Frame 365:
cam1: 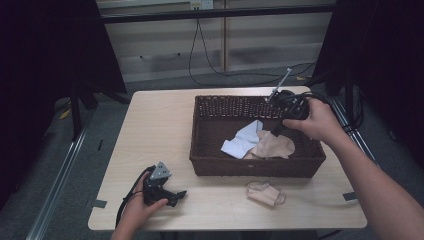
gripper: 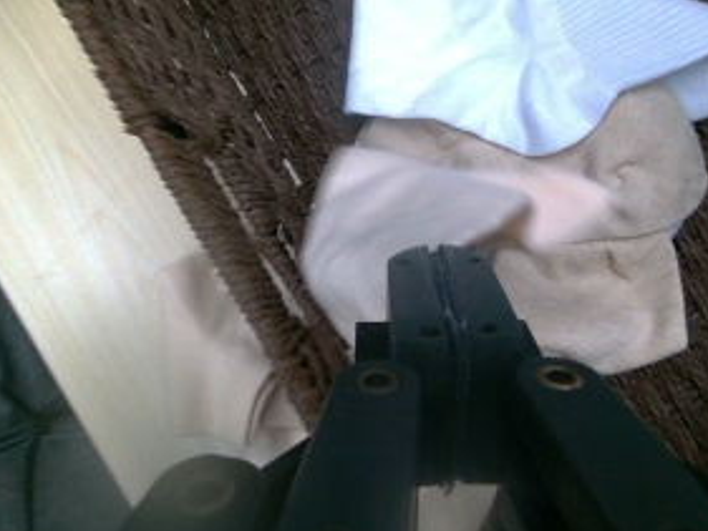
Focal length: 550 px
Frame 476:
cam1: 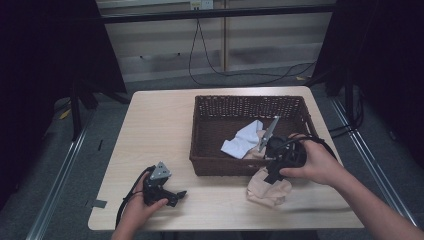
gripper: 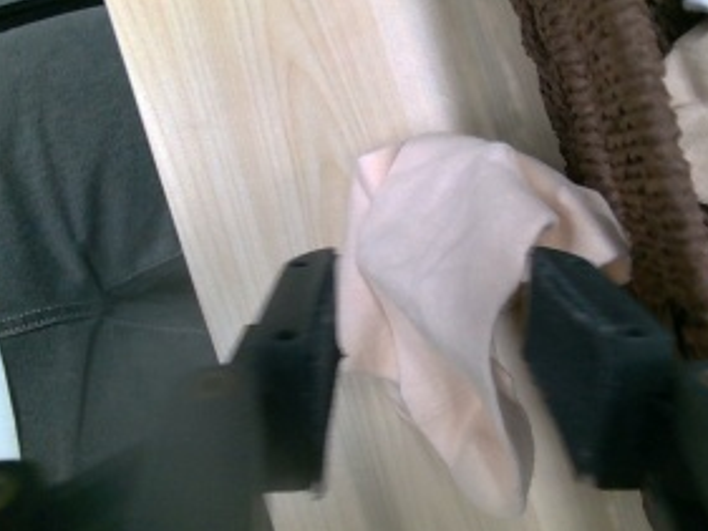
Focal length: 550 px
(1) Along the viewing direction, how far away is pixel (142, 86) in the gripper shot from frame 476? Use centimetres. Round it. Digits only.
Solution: 24
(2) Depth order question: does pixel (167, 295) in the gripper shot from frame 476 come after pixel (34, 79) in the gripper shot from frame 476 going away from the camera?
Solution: Yes
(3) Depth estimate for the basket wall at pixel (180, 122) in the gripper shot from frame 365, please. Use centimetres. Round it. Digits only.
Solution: 19
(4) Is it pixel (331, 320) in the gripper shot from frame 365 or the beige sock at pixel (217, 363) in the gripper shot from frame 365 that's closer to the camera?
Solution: pixel (331, 320) in the gripper shot from frame 365
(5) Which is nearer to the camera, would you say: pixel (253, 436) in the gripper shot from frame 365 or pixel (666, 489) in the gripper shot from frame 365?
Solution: pixel (666, 489) in the gripper shot from frame 365
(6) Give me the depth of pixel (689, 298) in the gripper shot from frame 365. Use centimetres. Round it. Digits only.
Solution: 24
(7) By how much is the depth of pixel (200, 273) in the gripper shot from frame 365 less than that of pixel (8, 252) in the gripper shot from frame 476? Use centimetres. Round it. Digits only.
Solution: 5
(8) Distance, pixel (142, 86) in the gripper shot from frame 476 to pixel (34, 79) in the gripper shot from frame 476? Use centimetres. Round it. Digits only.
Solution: 14
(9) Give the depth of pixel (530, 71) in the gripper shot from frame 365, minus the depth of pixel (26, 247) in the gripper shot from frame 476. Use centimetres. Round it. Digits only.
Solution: -10
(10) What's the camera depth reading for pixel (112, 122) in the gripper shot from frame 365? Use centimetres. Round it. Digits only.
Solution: 29
